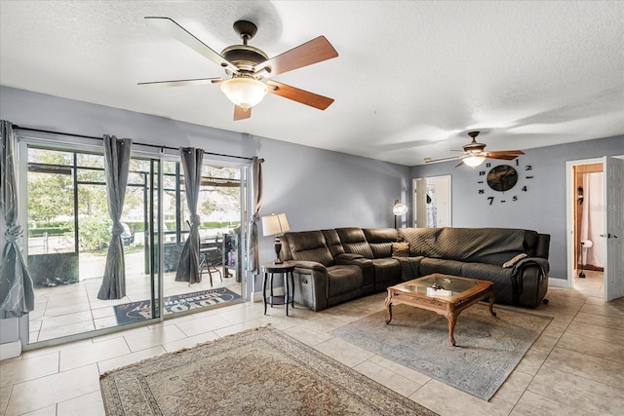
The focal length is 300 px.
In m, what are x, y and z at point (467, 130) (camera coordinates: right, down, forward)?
(2.27, -1.14, 4.31)

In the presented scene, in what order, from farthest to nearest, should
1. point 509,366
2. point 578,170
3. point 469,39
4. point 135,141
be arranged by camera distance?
1. point 578,170
2. point 135,141
3. point 509,366
4. point 469,39

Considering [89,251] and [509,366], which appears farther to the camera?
[89,251]

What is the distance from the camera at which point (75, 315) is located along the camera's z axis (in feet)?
10.9

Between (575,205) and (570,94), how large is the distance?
16.4 feet

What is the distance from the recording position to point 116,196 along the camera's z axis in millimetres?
3387

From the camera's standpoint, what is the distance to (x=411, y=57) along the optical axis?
7.61ft

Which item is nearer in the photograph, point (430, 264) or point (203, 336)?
point (203, 336)

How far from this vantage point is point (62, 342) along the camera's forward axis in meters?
3.08

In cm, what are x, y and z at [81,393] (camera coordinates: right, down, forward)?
(-174, 139, 222)

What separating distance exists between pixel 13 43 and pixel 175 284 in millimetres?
2922

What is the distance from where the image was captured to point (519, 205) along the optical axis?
5.70 meters

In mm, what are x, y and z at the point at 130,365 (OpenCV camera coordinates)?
(-1587, 1379, 2576)

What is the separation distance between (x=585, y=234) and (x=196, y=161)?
26.7ft

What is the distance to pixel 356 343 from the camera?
298 centimetres

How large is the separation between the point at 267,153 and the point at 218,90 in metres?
1.84

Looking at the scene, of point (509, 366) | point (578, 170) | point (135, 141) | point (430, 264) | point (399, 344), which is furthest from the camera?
point (578, 170)

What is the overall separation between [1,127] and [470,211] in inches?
288

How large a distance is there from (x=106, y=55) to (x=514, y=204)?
662 centimetres

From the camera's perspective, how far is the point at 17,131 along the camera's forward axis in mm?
2865

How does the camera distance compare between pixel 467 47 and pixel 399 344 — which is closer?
pixel 467 47

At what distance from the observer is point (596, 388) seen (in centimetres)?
221

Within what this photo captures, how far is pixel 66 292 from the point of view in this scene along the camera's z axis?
10.8 feet
